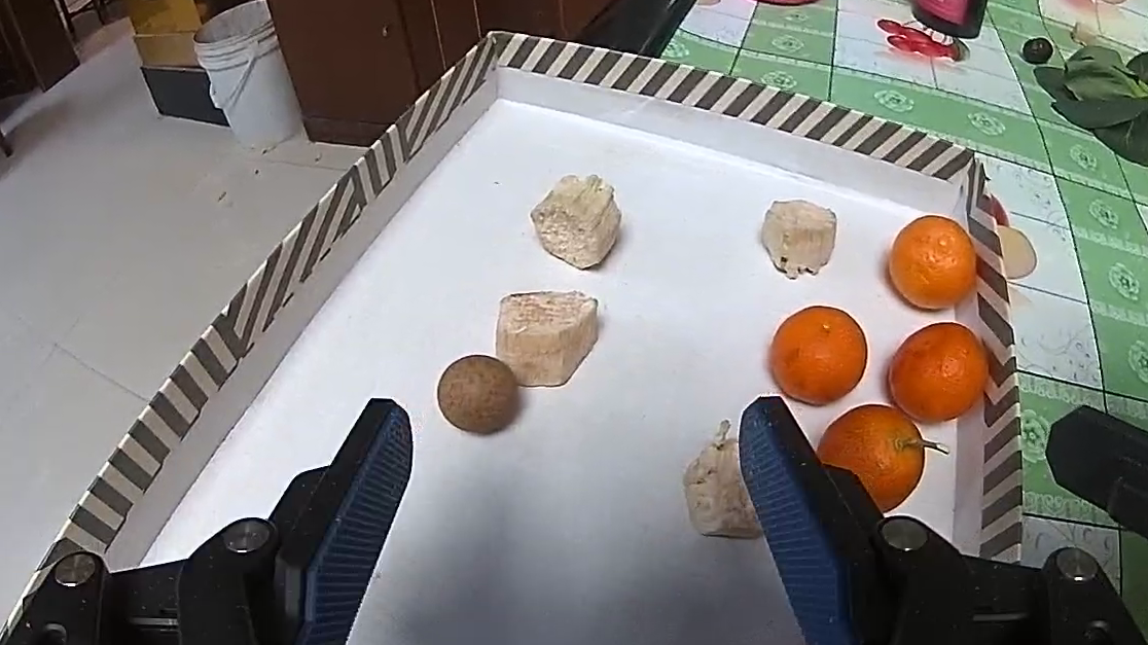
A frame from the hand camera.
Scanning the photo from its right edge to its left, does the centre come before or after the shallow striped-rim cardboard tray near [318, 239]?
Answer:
Before
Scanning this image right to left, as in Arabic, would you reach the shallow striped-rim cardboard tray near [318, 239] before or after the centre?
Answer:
After
